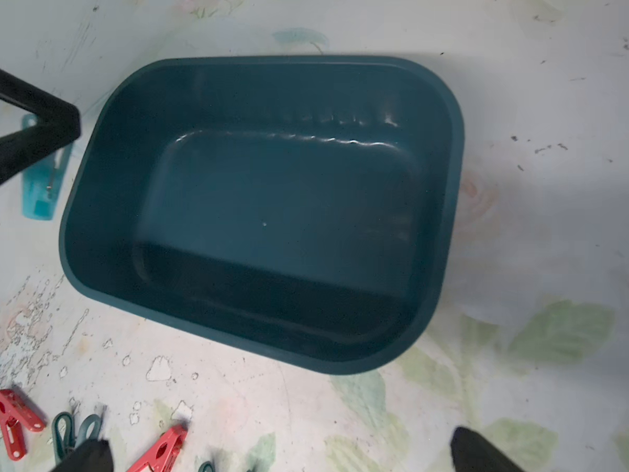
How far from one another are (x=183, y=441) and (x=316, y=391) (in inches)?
4.01

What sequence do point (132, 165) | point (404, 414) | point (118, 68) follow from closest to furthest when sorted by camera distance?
1. point (404, 414)
2. point (132, 165)
3. point (118, 68)

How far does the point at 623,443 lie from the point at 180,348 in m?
0.263

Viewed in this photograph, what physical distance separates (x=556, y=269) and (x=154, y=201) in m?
0.290

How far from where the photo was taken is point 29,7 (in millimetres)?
431

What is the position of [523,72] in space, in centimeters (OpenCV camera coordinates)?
(13.9, -10.3, 26.3)

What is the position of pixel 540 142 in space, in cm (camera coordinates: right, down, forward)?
(14.1, -5.5, 24.7)

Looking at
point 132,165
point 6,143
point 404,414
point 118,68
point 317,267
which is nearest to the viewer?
point 6,143

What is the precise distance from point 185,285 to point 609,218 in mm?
277

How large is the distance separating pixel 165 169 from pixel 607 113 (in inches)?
12.43

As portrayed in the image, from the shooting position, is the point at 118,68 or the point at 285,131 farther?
the point at 118,68

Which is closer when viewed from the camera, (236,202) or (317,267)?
(317,267)

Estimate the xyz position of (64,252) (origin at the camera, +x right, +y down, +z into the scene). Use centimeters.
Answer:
(-17.0, 1.0, 22.0)

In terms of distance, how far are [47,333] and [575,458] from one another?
381mm

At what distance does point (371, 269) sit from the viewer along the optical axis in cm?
24.3

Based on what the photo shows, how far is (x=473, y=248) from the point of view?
236 mm

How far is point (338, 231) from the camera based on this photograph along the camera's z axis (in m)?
0.254

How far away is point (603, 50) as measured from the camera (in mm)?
256

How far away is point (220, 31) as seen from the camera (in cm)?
34.0

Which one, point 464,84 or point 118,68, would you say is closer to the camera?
point 464,84

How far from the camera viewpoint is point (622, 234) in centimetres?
22.4

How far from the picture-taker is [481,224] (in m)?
0.240

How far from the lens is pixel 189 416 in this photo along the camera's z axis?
0.786ft
